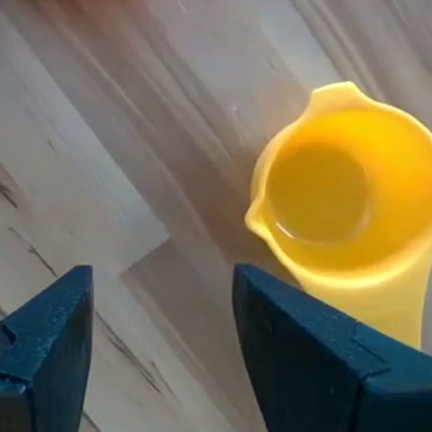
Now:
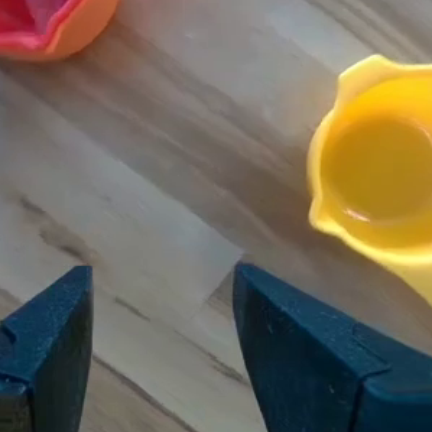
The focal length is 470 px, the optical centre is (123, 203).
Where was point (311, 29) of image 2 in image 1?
[295, 42]
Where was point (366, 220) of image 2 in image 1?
[291, 236]
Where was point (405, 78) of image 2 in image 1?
[367, 112]
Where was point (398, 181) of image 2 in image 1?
[328, 208]
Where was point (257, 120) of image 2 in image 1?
[221, 113]
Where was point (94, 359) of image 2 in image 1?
out of view
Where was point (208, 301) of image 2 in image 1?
[122, 274]
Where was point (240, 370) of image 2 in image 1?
[133, 348]
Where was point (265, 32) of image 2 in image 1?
[253, 30]
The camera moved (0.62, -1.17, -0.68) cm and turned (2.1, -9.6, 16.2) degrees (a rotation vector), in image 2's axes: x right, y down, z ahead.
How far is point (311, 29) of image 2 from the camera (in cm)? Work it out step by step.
Match in image 1: (295, 42)
Lens distortion: small
With the camera's turn undone = (295, 42) rotated by (-2.1, 9.6, -16.2) degrees = (332, -5)
Parallax in y = -5 - 29 = -34 px
Pixels from centre = -5 - 203 = -208 px
Depth = (focal length × move down - pixels from centre × move ahead) / parallax = (470 × (-1.17) - (-208) × (-0.68)) / (-34) = (-549.9 - 141.44) / (-34) = -691.34 / (-34) = 20.3 cm
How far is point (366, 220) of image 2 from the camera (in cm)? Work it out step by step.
Match in image 1: (291, 236)
Lens distortion: small
With the camera's turn undone = (291, 236) rotated by (-2.1, 9.6, -16.2) degrees = (391, 193)
Parallax in y = 193 - 220 = -27 px
Pixels from centre = 193 - 203 = -10 px
Depth = (focal length × move down - pixels from centre × move ahead) / parallax = (470 × (-1.17) - (-10) × (-0.68)) / (-27) = (-549.9 - 6.8) / (-27) = -556.7 / (-27) = 20.6 cm
